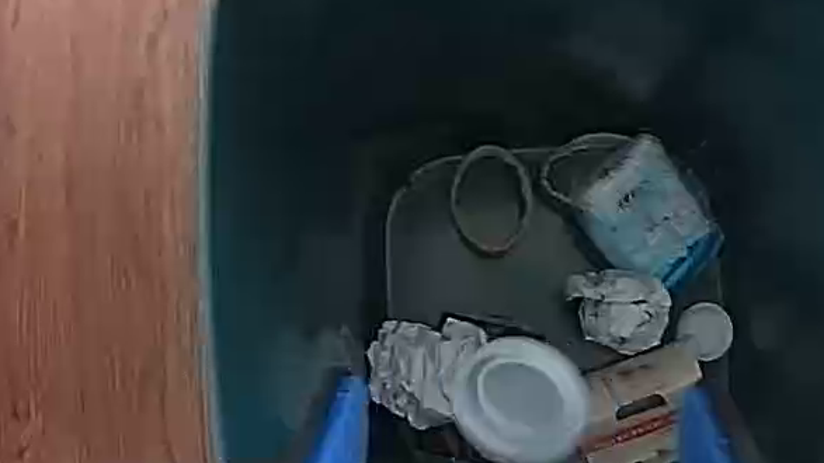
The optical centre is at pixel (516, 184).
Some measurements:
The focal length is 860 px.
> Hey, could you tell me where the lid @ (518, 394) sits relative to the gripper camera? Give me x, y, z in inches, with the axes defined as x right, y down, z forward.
(0.1, 4.1, 15.7)
